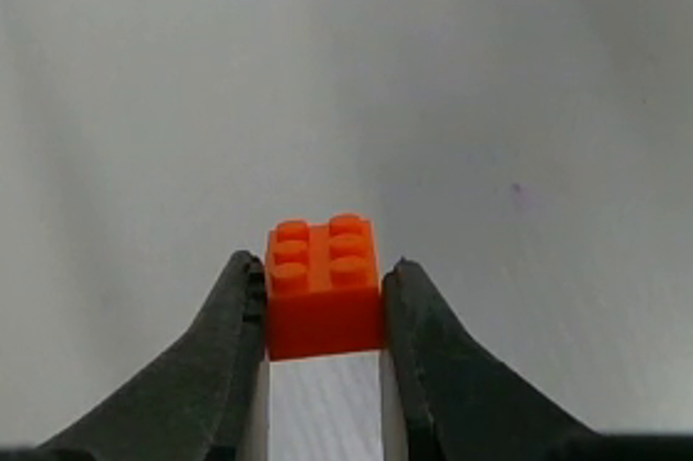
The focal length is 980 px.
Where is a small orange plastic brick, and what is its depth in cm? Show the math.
Location: (325, 311)
Opposite edges: (269, 292), (377, 281)
Span in the image = √((377 − 269)² + (292 − 281)²) = 109 px
True span ≈ 1.4 cm
Distance from the camera = focal length × true span / span in the image = 980 × 1.4 / 109 = 12.6 cm
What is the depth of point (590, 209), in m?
0.250
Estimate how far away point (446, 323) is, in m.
0.114
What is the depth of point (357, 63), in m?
0.269
